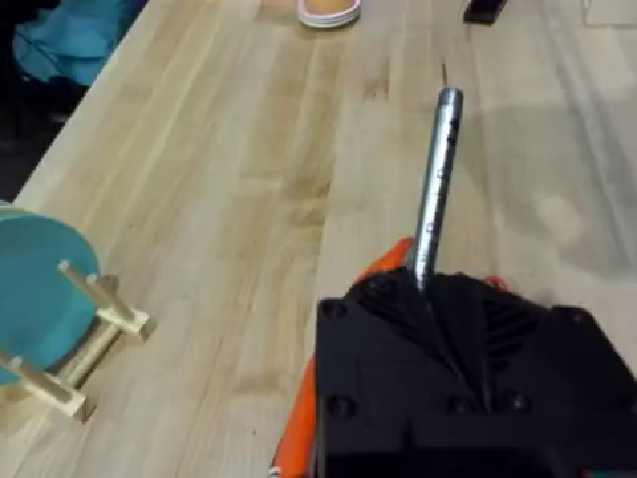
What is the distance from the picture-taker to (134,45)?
0.64 metres

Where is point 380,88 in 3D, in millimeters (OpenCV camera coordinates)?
(65, -160, 518)

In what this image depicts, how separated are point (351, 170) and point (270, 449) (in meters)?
0.25

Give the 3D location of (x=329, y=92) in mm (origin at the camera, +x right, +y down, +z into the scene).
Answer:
(12, -158, 524)

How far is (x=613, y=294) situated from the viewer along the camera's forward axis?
1.124ft

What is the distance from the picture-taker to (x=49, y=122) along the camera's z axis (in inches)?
79.41

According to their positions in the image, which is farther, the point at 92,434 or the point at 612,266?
the point at 612,266

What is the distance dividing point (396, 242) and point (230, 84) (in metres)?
0.29

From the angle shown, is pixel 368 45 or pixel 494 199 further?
pixel 368 45

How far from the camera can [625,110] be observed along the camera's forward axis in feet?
1.50

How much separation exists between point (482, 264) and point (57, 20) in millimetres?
1939

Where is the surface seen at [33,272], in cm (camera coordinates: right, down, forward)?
(-18.8, 2.2, 31.4)

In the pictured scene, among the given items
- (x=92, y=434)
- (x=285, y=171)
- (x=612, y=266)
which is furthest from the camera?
(x=285, y=171)

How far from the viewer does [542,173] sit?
0.42 metres

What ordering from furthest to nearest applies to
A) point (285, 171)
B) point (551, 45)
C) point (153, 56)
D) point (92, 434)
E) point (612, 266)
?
1. point (153, 56)
2. point (551, 45)
3. point (285, 171)
4. point (612, 266)
5. point (92, 434)

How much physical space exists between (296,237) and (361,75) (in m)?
0.23

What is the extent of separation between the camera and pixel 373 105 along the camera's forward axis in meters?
0.50

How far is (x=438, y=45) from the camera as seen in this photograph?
55.5 cm

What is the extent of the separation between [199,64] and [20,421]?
432mm

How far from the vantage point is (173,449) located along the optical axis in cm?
30.8

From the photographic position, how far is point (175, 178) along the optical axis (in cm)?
46.6

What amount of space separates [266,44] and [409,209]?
32.0 centimetres
